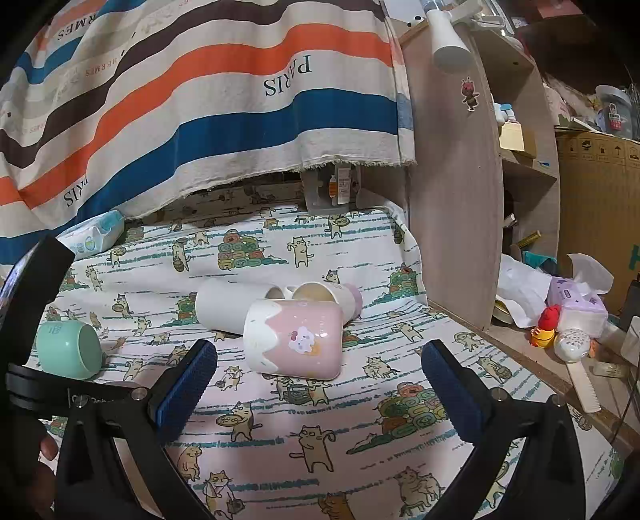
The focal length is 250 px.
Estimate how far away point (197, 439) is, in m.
0.162
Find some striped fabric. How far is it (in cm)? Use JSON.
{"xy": [183, 91], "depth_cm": 26.0}
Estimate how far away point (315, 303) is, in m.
0.245
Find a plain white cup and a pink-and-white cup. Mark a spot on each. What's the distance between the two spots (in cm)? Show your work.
Plain white cup: at (223, 302), depth ≈ 31.3 cm
Pink-and-white cup: at (294, 338), depth ≈ 21.7 cm
Difference across the image ≈ 10.9 cm
Depth difference = 31.3 − 21.7 = 9.6 cm
Distance = √(difference across the image² + depth difference²) = √(10.9² + 9.6²) = 14.5 cm
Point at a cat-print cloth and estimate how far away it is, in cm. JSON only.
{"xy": [265, 447], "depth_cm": 16.2}
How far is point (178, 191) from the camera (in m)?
0.318
